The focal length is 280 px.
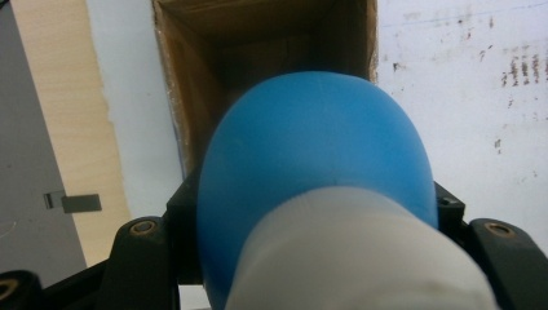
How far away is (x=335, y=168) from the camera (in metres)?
0.074

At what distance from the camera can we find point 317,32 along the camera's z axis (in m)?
0.245

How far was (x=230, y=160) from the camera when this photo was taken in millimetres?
82

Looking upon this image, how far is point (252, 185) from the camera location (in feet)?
0.252

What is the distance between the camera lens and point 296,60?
280mm

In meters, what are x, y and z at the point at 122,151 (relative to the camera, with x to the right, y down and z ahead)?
(-0.170, -0.004, 0.313)

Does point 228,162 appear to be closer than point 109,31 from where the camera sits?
Yes

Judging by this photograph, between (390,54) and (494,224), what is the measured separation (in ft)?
0.809

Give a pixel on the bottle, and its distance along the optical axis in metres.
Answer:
(310,168), 0.074 metres

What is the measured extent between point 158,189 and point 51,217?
3.324 feet

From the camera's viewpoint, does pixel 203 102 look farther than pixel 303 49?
No

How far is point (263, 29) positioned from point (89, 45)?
20.7 centimetres

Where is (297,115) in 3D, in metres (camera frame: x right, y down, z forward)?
(0.007, -0.011, 0.081)

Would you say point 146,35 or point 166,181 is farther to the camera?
point 166,181

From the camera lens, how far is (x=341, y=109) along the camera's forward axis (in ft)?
0.272

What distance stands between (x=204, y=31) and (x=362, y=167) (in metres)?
0.156

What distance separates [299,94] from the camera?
0.085 meters

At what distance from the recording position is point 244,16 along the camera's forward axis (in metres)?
0.166
